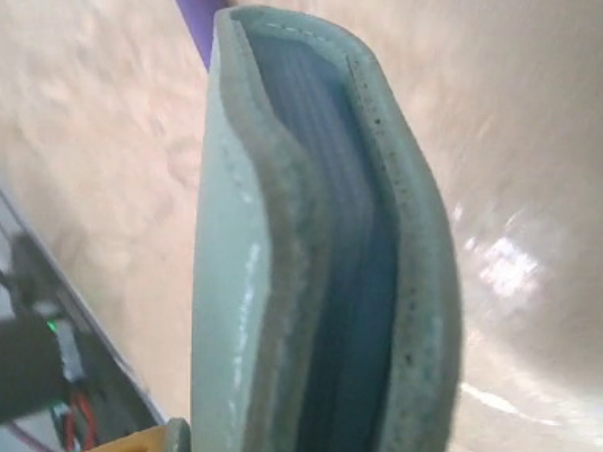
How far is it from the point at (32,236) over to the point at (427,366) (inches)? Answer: Roughly 17.0 in in a straight line.
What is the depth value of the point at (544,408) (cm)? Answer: Approximately 15.4 cm.
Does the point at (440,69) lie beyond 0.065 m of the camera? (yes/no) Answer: Yes
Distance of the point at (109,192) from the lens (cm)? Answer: That's 32.2 cm.
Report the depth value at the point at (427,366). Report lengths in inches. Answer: Its depth is about 2.0 in.
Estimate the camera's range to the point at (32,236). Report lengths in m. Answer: The camera is 0.432 m from the point at (32,236).
